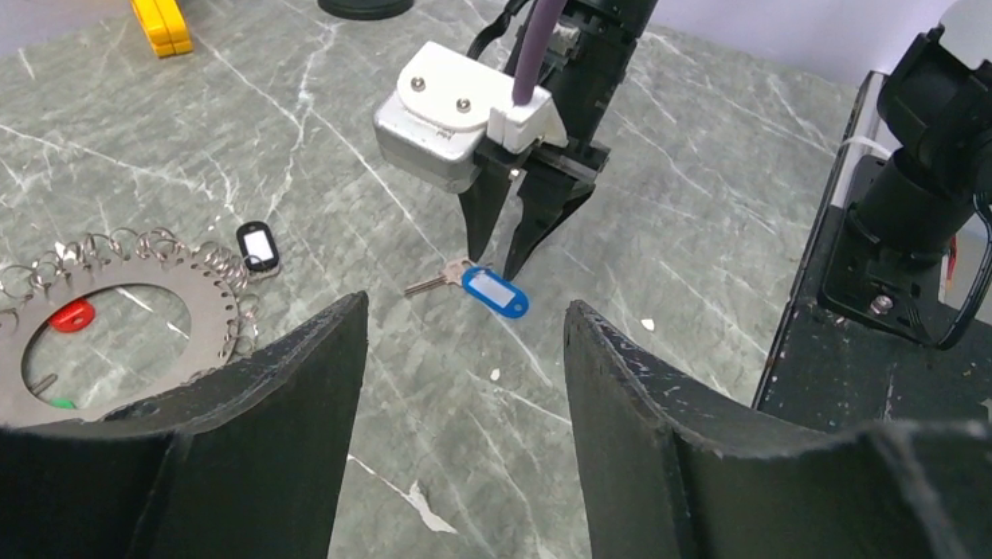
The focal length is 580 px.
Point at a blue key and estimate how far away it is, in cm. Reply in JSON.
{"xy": [483, 284], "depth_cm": 34.8}
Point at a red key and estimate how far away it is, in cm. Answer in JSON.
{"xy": [73, 316], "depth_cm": 34.4}
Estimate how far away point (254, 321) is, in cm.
35.3
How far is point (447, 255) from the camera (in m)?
0.402
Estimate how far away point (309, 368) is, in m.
0.100
